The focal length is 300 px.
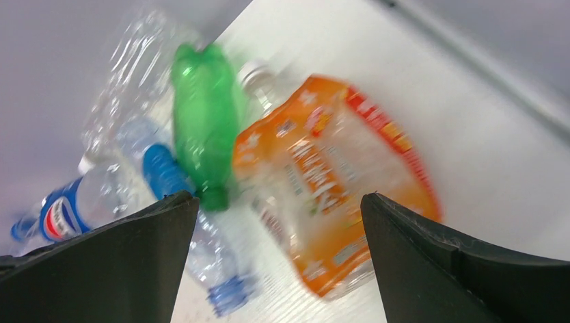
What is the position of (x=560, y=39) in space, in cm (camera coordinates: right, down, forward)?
(19.8, -8.8, 21.2)

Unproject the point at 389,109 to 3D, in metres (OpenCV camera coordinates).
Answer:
(0.088, -0.044, 0.251)

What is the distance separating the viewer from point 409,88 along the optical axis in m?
0.247

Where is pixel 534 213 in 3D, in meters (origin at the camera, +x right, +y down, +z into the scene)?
(0.169, 0.035, 0.200)

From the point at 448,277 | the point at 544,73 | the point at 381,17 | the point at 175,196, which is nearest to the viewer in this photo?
the point at 448,277

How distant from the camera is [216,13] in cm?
32.7

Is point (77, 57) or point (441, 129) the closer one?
point (441, 129)

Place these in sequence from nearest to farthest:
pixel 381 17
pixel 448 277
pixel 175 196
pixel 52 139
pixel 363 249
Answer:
pixel 448 277, pixel 175 196, pixel 363 249, pixel 381 17, pixel 52 139

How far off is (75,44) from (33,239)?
275 millimetres

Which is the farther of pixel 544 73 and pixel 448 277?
pixel 544 73

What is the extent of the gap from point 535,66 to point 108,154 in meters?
0.415

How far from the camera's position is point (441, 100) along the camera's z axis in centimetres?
23.6

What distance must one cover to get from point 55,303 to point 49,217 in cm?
35.5

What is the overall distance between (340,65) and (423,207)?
0.159 meters

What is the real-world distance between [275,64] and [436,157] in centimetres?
17.7

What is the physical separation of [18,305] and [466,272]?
0.296ft

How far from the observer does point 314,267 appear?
18.7cm

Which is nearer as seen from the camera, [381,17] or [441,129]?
[441,129]

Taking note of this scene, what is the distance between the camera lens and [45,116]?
1.019 ft

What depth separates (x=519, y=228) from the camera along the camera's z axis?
0.661ft

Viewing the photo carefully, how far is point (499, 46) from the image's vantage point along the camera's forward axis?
23.5 cm

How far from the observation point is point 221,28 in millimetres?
340

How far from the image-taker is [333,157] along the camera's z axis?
7.87 inches
